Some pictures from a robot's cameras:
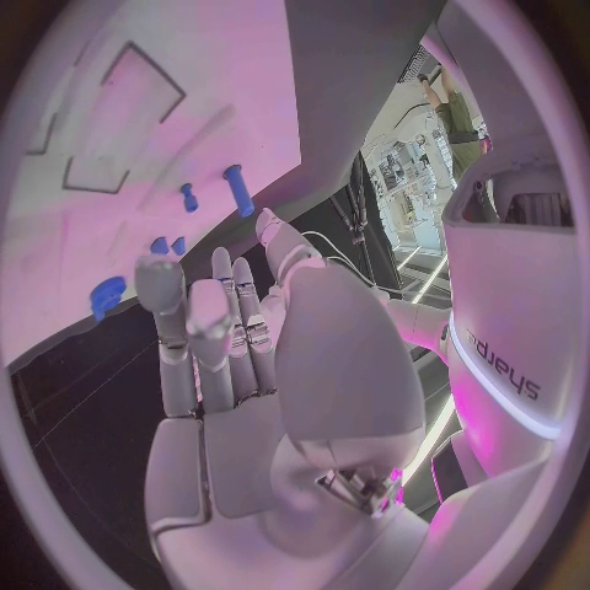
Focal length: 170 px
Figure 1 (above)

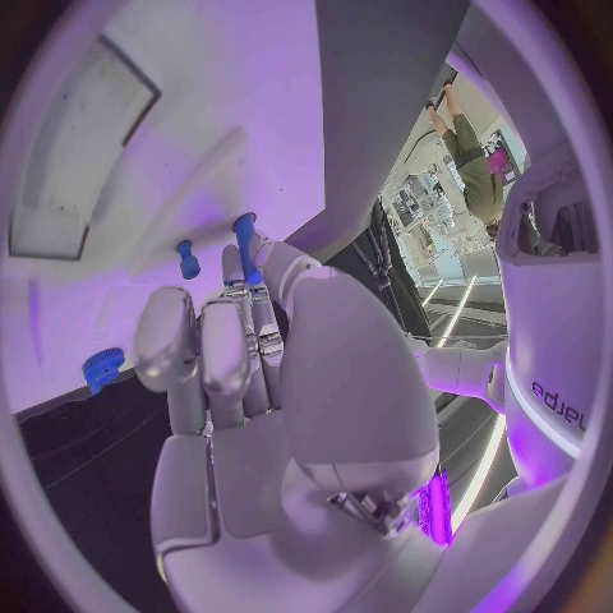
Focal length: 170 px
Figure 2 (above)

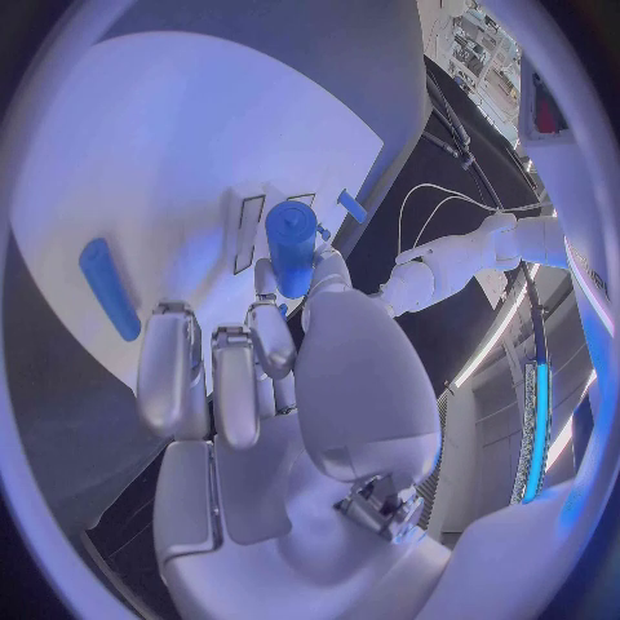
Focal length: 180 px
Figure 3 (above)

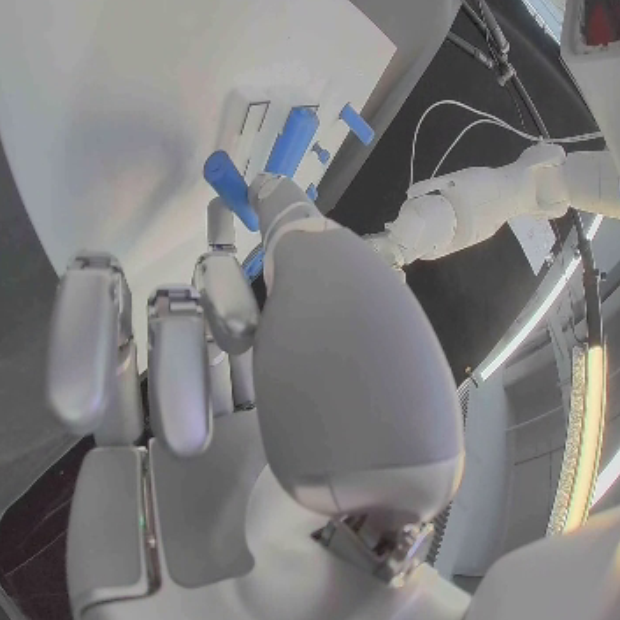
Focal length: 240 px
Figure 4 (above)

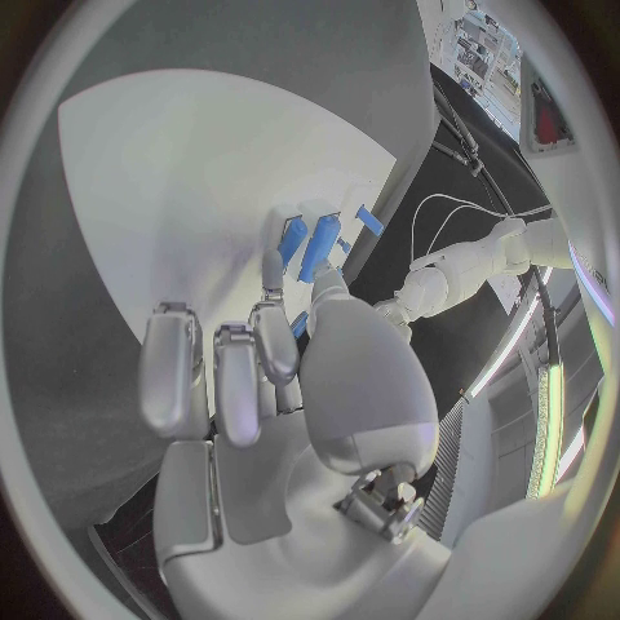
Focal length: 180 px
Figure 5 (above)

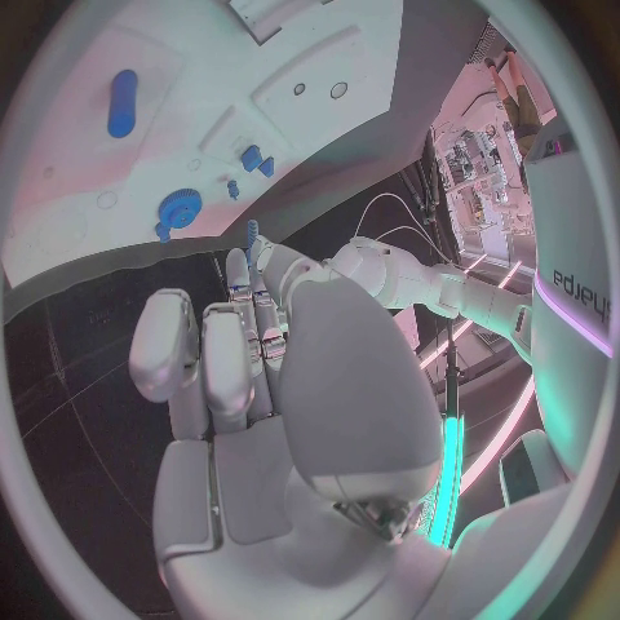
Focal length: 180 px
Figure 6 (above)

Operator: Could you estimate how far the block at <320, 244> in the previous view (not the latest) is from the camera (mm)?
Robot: 154 mm
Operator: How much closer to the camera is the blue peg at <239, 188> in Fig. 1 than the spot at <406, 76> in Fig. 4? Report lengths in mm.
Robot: 235 mm
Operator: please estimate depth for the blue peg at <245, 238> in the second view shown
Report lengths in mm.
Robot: 123 mm
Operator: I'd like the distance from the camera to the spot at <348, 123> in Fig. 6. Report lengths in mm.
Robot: 199 mm
